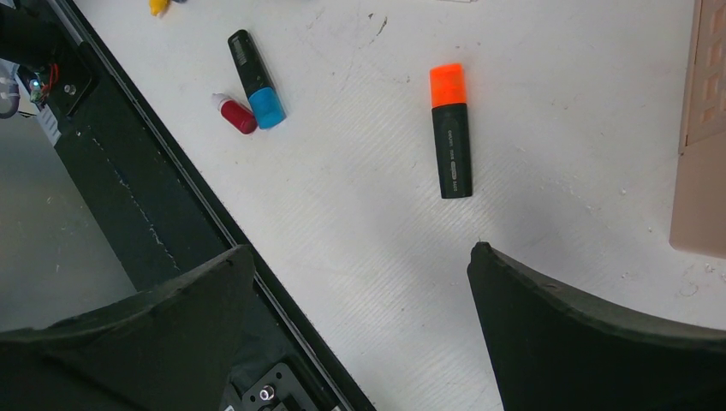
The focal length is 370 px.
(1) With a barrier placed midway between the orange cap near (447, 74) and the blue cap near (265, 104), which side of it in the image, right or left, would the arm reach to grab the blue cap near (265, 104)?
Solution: Left
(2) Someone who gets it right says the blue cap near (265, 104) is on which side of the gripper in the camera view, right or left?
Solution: Left
